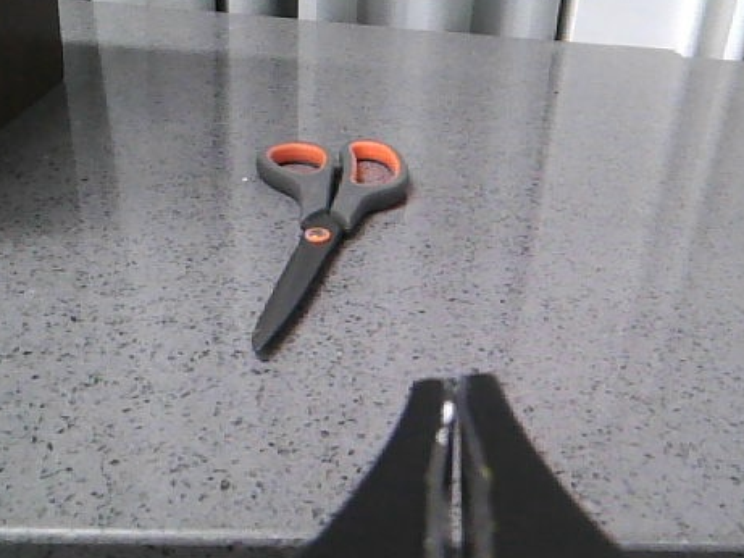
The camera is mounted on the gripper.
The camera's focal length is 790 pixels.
Prompt: From this vantage point, how far off is the scissors at 339,187? (Unit: centimetres) Format: JSON
Response: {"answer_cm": 38.3}

Prompt: Side offset from my fingertips to the scissors at 339,187? (Unit: centimetres) Format: JSON Positive means right.
Response: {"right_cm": -5.3}

